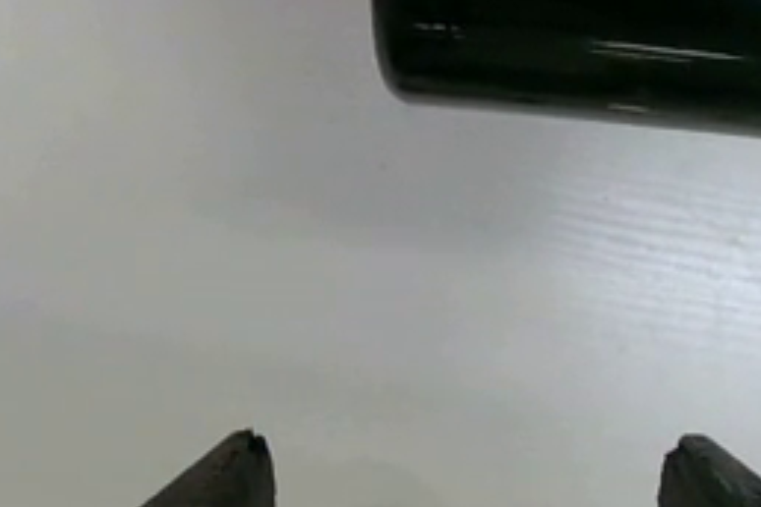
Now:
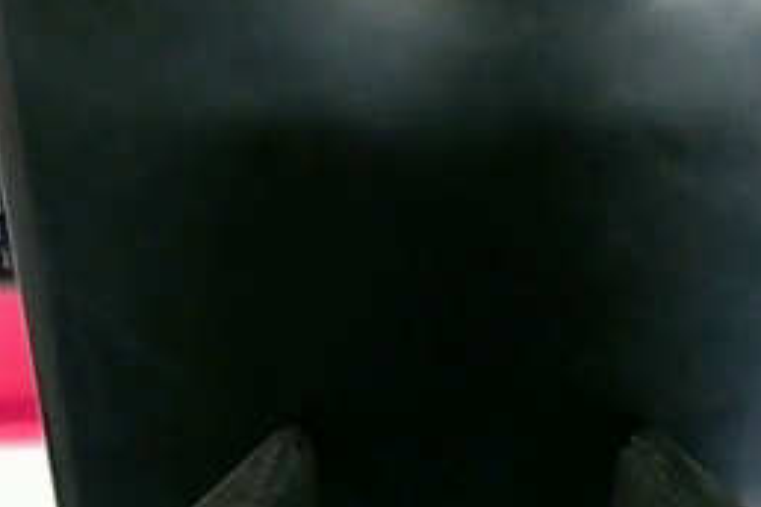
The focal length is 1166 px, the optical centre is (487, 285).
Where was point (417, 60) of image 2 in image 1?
out of view
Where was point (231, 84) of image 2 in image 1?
out of view
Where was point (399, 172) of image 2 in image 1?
out of view
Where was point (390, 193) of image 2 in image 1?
out of view
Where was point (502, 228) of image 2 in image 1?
out of view
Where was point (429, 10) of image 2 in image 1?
out of view
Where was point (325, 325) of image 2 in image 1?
out of view
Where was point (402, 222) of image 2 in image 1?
out of view
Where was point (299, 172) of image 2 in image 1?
out of view
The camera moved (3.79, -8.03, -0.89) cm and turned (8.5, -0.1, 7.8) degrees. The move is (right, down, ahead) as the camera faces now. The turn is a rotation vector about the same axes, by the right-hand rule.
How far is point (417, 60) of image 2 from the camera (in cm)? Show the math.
Match in image 1: out of view, so can't triangulate
Estimated depth: about 13.6 cm
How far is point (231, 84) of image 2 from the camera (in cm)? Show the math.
Match in image 1: out of view, so can't triangulate
Estimated depth: about 13.7 cm
